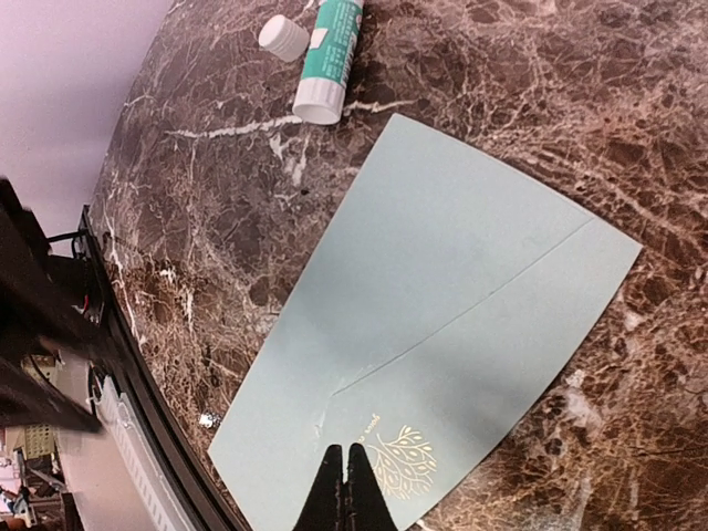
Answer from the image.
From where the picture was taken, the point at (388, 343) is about 139mm away.
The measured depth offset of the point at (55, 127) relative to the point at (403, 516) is 329mm.
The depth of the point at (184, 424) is 233mm.
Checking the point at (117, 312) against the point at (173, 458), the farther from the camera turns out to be the point at (117, 312).
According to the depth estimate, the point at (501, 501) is 104mm from the camera.
